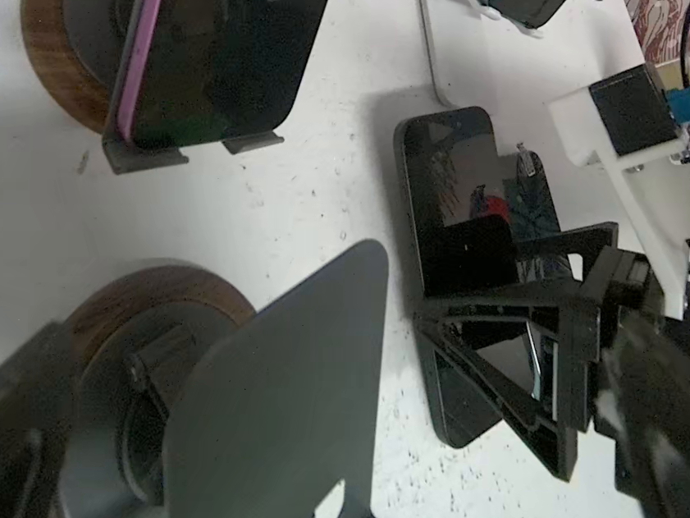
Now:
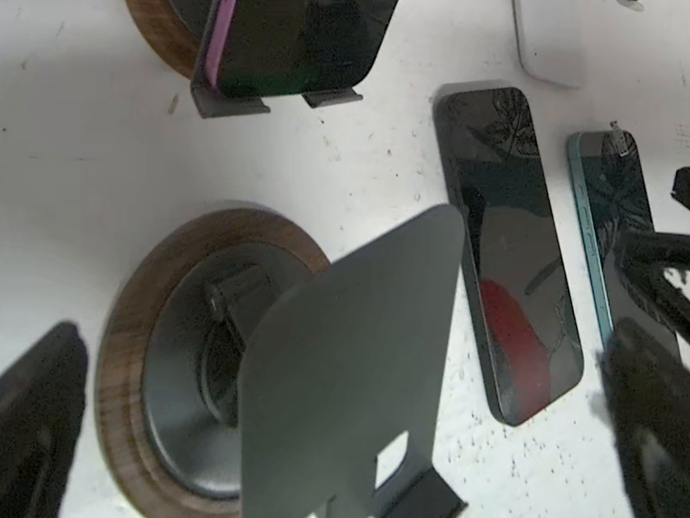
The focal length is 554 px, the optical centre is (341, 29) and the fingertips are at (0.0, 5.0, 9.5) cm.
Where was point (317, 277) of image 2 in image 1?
[244, 327]
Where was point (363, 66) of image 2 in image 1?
[282, 107]
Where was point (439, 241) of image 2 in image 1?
[366, 276]
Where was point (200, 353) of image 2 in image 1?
[121, 430]
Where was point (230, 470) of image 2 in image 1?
out of view
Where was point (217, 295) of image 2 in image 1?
[137, 364]
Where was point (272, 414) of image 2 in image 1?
[202, 479]
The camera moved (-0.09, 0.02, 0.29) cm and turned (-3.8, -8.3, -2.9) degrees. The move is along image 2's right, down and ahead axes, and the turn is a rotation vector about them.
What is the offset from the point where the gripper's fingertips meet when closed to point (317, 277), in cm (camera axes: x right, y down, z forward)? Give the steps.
Match in image 1: (244, 327)
Lens distortion: small
Corrected for the turn = (244, 327) rotated by (3.8, 8.3, 2.9) degrees = (314, 274)
Disparity in x = 314 − 317 = -3 px, too small to triangulate
Estimated depth ≈ 11.1 cm
Right of the camera ≈ -0.5 cm
Down from the camera ≈ 4.7 cm
From the fingertips = (right, down, depth) − fingertips = (-0.5, 4.7, 11.1) − (0.0, 5.0, 9.5) = (-0.5, -0.3, 1.6) cm
Between the fingers? no
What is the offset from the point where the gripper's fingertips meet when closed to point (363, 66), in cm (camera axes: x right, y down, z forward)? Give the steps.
Match in image 1: (282, 107)
Lens distortion: small
Corrected for the turn = (282, 107) rotated by (3.8, 8.3, 2.9) degrees = (360, 68)
Disparity in x = 360 − 363 = -3 px, too small to triangulate
Estimated depth ≈ 21.9 cm
Right of the camera = (x − centre x) × depth / focal length = (363 − 341) × 21.9 / 554 = 0.9 cm
Down from the camera = (y − centre y) × depth / focal length = (66 − 29) × 21.9 / 554 = 1.5 cm
From the fingertips = (right, down, depth) − fingertips = (0.9, 1.5, 21.9) − (0.0, 5.0, 9.5) = (0.9, -3.5, 12.4) cm
Between the fingers? no
